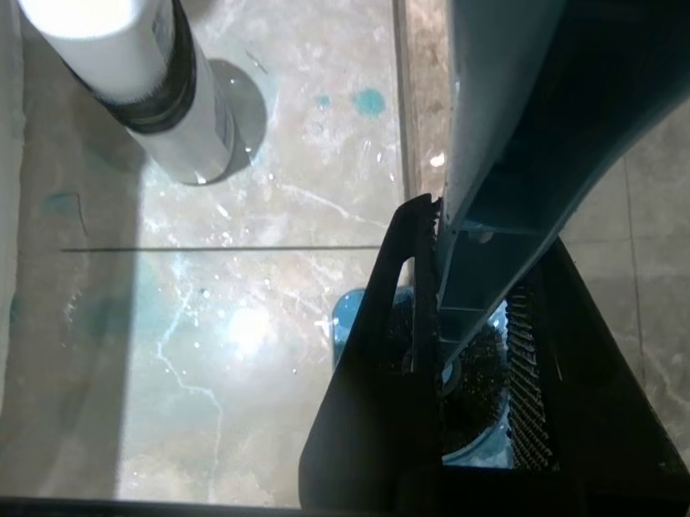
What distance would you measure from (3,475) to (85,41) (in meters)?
0.335

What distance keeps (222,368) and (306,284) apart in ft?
0.300

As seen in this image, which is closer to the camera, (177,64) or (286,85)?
(177,64)

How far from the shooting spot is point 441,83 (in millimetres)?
455

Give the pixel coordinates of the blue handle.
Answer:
(549,68)

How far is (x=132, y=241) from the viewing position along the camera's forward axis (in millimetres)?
448

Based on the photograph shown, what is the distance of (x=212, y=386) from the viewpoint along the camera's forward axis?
0.442 metres

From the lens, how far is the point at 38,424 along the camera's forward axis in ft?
1.417

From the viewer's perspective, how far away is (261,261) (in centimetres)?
45.3

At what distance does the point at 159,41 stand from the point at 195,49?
6.0cm

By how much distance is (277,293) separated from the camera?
452 mm

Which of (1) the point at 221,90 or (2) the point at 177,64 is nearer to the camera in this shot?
(2) the point at 177,64

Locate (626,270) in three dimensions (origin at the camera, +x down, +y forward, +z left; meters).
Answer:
(0.012, 0.462, -0.253)

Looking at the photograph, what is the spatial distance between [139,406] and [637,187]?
0.460m

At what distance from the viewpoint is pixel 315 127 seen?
1.531ft

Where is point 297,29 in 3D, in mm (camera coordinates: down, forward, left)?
(-197, 474, 40)

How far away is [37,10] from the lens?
237mm
